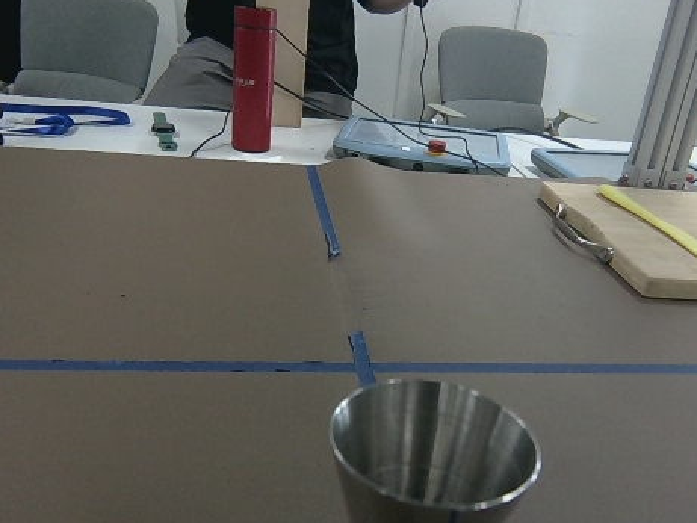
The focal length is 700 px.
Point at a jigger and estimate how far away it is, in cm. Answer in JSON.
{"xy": [437, 463], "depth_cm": 17.8}
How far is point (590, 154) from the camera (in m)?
1.27
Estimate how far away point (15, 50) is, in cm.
223.1
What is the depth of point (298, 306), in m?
0.46
